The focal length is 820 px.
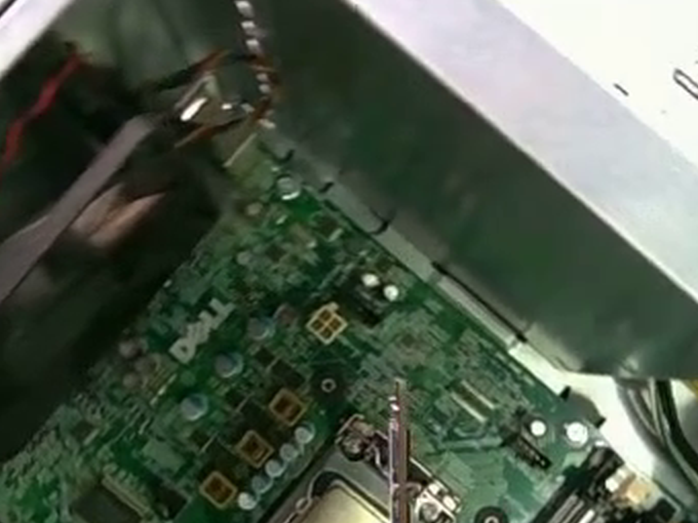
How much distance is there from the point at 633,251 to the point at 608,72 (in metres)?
0.033

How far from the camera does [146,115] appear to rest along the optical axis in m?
0.146

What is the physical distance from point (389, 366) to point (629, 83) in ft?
0.507

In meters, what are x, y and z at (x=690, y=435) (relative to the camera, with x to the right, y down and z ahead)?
(0.127, 0.065, 0.295)

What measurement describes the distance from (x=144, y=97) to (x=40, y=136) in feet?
0.236

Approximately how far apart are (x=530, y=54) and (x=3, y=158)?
0.094m

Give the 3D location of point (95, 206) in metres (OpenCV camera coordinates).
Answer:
(-0.051, -0.011, 0.166)

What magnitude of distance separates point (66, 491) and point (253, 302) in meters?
0.092

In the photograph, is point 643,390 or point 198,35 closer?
point 198,35

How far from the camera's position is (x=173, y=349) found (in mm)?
283

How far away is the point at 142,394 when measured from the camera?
0.281 metres

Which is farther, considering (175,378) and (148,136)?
(175,378)

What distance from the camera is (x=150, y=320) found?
0.932ft

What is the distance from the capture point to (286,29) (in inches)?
7.44

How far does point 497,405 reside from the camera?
0.284 m

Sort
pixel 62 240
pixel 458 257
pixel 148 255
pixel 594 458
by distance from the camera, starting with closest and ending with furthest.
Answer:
1. pixel 62 240
2. pixel 148 255
3. pixel 458 257
4. pixel 594 458

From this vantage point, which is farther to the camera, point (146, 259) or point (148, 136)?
point (146, 259)

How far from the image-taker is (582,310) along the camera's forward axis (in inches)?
8.18

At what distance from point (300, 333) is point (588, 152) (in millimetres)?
155

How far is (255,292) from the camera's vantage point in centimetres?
28.6

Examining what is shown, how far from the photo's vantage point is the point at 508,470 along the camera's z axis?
281mm

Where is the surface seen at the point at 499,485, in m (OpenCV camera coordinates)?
(0.053, 0.079, 0.280)

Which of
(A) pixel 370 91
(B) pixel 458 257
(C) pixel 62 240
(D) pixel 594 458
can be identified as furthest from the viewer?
(D) pixel 594 458
